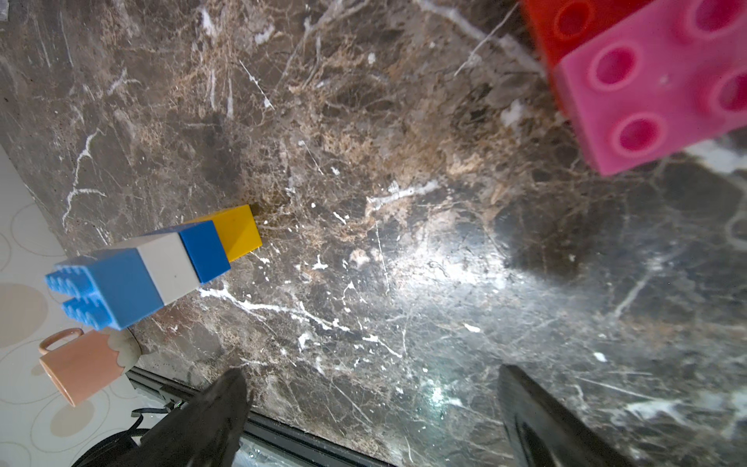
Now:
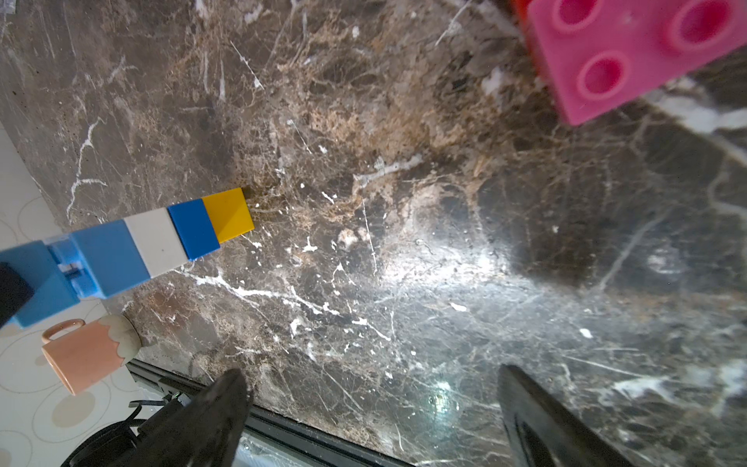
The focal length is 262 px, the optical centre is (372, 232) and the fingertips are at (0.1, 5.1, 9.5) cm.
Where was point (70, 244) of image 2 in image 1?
[84, 276]
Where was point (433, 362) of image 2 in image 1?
[445, 380]
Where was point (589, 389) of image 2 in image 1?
[601, 409]
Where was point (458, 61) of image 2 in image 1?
[477, 92]
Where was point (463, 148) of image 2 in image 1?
[480, 177]
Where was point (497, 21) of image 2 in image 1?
[518, 56]
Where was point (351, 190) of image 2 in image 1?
[364, 212]
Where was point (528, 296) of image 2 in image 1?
[543, 320]
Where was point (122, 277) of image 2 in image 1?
[136, 306]
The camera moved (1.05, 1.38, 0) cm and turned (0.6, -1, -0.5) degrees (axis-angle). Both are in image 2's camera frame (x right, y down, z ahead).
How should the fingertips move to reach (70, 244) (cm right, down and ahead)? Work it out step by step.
Match in image 1: (84, 276)
Lens distortion: small
Corrected for the turn = (84, 276) rotated by (-0.6, 1, 0.5) degrees = (93, 276)
Shift in y = 276 - 244 = 32 px
Pixels from centre = 276 - 232 = 44 px
Depth = (focal length × move down - pixels from centre × move ahead) / shift = (262 × 1.38 - 44 × 0) / 32 = (361.56 - 0) / 32 = 361.56 / 32 = 11.3 cm
Right of the camera = (x - centre x) × depth / focal length = (70 - 372) × 11.3 / 262 = -13.0 cm
Down from the camera = (y - centre y) × depth / focal length = (244 - 232) × 11.3 / 262 = 0.5 cm
Offset = (right, down, depth) - fingertips = (-13.0, 0.5, 11.3) - (0.1, 5.1, 9.5) = (-13.1, -4.6, 1.8) cm
If I closed now, would that point be between the fingertips? no
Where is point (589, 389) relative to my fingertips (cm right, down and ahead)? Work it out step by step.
Match in image 1: (601, 409)
Lens distortion: small
Corrected for the turn = (601, 409) rotated by (-0.6, 1, 0.5) degrees = (609, 418)
Shift in y = 418 - 389 = 29 px
Pixels from centre = 418 - 232 = 186 px
Depth = (focal length × move down - pixels from centre × move ahead) / shift = (262 × 1.38 - 186 × 0) / 29 = (361.56 - 0) / 29 = 361.56 / 29 = 12.5 cm
Right of the camera ≈ 10.4 cm
Down from the camera ≈ 7.0 cm
Offset = (right, down, depth) - fingertips = (10.4, 7.0, 12.5) - (0.1, 5.1, 9.5) = (10.3, 1.9, 3.0) cm
If I closed now, would that point be between the fingertips? no
